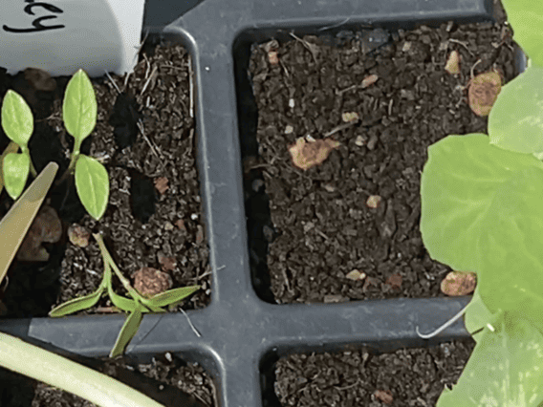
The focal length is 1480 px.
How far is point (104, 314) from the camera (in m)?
0.22
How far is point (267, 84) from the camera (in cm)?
23.1
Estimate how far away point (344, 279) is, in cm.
22.5
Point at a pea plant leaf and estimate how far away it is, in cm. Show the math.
Location: (464, 195)
Edge pixels: (440, 261), (487, 136)
Span in pixels = √((487 − 440)² + (261 − 136)²) = 134 px
Physical span ≈ 1.8 cm
Distance from the camera = focal length × physical span ÷ span in pixels = 1480 × 1.8 ÷ 134 = 19.9 cm
